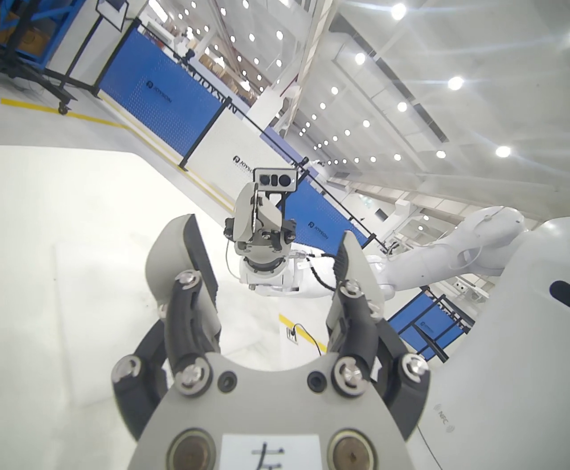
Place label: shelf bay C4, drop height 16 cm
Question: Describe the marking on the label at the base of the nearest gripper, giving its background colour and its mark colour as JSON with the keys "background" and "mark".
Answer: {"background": "white", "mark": "black"}

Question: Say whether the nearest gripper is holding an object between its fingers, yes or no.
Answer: No, it's empty.

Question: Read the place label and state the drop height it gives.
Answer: 16 cm

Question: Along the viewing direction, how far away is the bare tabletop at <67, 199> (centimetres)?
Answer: That's 32 centimetres.

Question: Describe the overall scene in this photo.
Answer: A gripper with curved grey fingers is open in the foreground, with a white robot arm and a second gripper facing it beyond. A bare white surface fills the left side. Behind are blue and white partition panels in a large hall with many bright ceiling lights.

